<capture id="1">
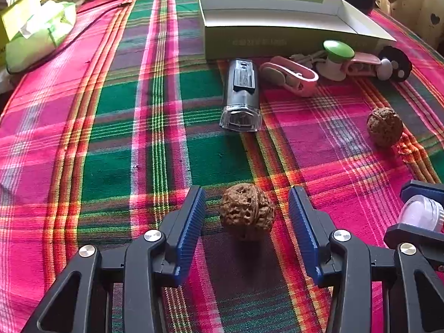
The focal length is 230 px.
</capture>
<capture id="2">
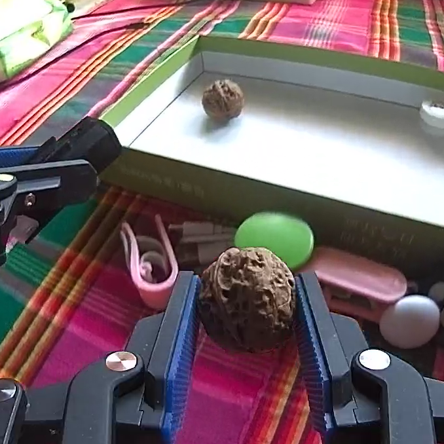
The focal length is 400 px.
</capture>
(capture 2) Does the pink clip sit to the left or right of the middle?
Left.
